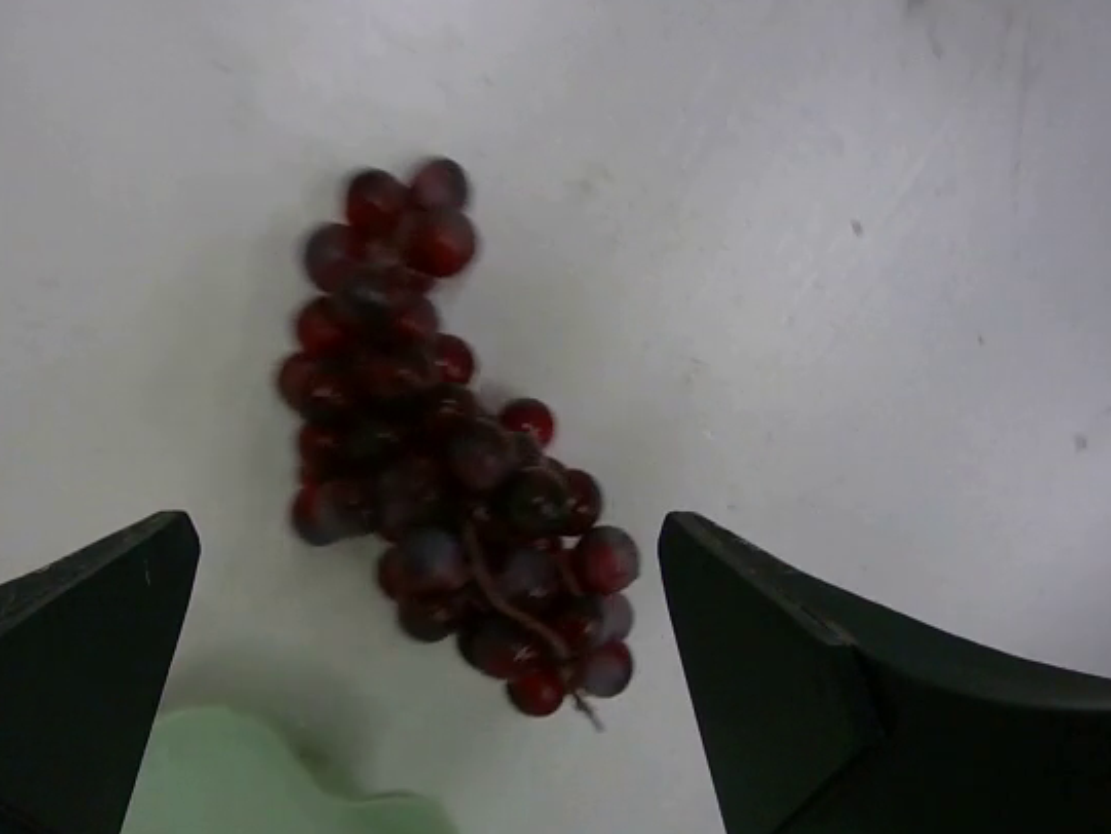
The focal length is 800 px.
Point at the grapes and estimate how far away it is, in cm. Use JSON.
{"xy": [434, 483], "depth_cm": 21.7}
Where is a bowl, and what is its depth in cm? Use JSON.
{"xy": [280, 832], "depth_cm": 25.1}
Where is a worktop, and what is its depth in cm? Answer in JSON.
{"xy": [834, 185], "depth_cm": 26.0}
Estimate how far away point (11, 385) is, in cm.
26.6
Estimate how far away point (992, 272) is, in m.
0.272
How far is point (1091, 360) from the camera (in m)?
0.285
